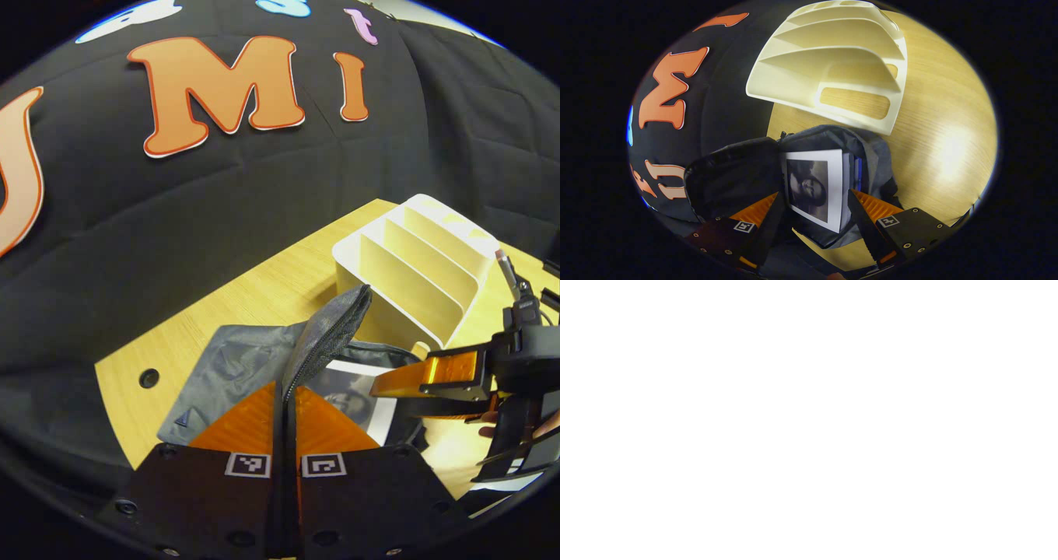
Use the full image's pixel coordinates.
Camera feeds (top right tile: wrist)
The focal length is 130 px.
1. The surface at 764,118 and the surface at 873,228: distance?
About 62.0cm apart.
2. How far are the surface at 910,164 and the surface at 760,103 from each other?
Approximately 60.5cm.
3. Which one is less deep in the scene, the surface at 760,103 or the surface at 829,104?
The surface at 829,104 is closest.
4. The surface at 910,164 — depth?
Its depth is about 15.3cm.
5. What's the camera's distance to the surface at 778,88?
Estimated at 23.6cm.
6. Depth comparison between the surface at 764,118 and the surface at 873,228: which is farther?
Farther: the surface at 764,118
